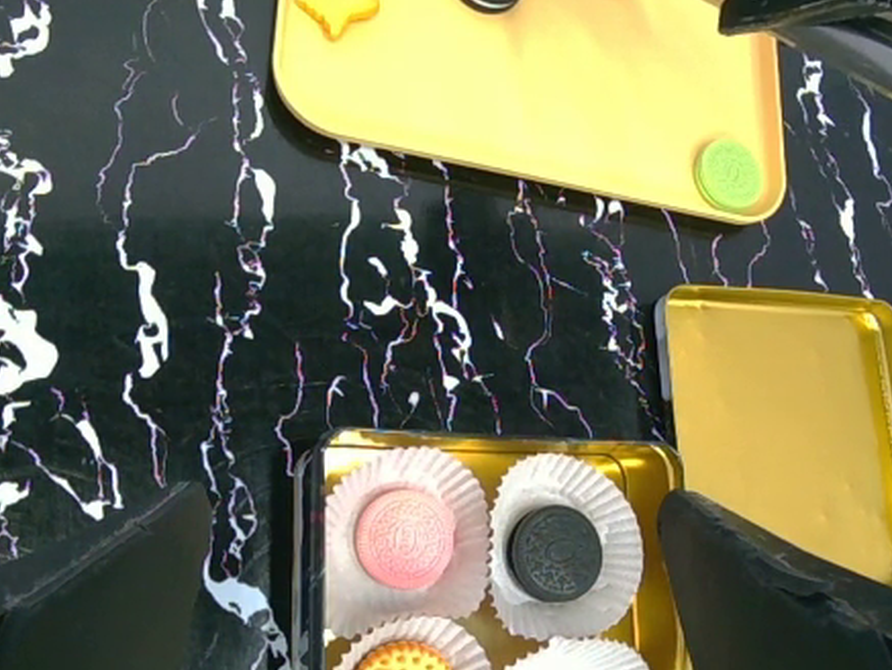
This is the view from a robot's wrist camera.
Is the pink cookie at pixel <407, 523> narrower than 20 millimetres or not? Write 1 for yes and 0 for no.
0

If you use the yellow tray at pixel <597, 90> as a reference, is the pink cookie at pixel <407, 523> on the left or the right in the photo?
left

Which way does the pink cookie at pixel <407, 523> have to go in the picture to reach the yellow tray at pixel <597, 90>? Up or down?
up

